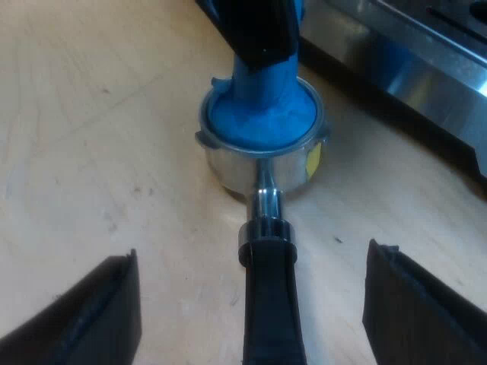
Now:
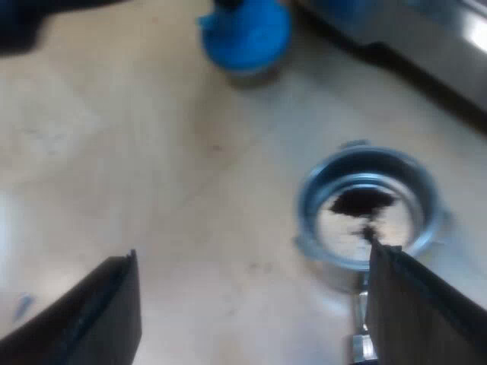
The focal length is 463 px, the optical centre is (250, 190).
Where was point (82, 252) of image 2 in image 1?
out of view
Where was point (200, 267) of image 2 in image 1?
[82, 189]
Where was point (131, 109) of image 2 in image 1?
[26, 54]
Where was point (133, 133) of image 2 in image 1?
[25, 73]
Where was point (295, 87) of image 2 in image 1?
[191, 47]
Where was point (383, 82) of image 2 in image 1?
hidden
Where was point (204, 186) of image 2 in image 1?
[94, 121]
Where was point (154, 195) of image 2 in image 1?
[40, 127]
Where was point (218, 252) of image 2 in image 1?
[103, 177]
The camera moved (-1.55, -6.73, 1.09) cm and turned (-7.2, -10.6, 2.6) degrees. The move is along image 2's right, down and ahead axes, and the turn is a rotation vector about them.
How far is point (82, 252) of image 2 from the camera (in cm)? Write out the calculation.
In image 1: out of view, so can't triangulate
Estimated depth ≈ 25.0 cm
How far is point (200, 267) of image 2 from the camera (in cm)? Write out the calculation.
In image 1: (82, 189)
Lens distortion: small
With the camera's turn undone = (82, 189) rotated by (7.2, 10.6, -2.6) degrees = (172, 137)
Parallax in y = 137 − 267 = -130 px
Pixels from centre = 137 − 190 = -53 px
Depth = (focal length × move down − pixels from centre × move ahead) ÷ parallax = (463 × (-6.73) − (-53) × 1.09) ÷ (-130) = (-3115.99 − (-57.77)) ÷ (-130) = -3058.22 ÷ (-130) = 23.5 cm
